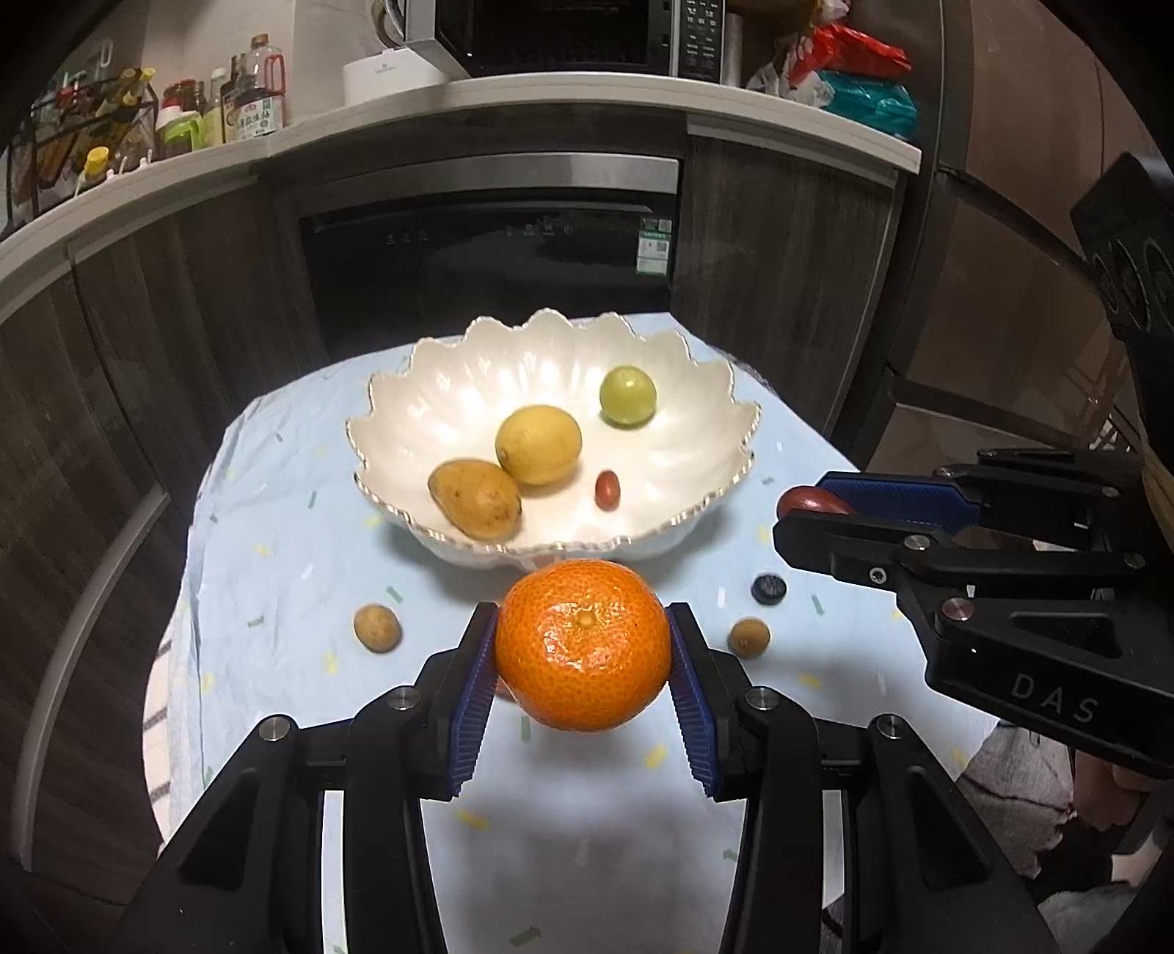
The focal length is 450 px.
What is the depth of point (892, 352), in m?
0.53
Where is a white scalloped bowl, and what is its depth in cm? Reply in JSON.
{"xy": [438, 412], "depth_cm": 35.1}
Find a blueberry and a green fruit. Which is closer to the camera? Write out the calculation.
Blueberry: pixel (768, 591), depth ≈ 25.3 cm
Green fruit: pixel (625, 392), depth ≈ 35.1 cm
Depths: 25.3 < 35.1
Closer to the camera: blueberry
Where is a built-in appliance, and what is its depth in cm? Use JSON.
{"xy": [422, 249], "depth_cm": 56.7}
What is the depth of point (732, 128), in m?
0.41
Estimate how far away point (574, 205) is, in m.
0.51
